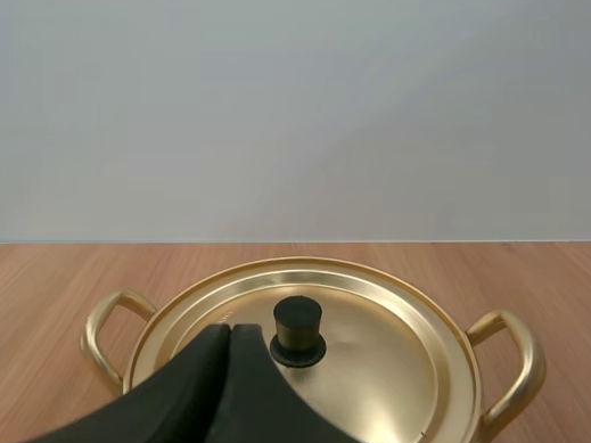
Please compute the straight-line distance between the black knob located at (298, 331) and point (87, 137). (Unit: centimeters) 29.3 centimetres
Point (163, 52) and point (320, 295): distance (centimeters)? 23.4 centimetres
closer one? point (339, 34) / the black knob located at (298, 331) the black knob located at (298, 331)
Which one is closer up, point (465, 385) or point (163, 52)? point (465, 385)
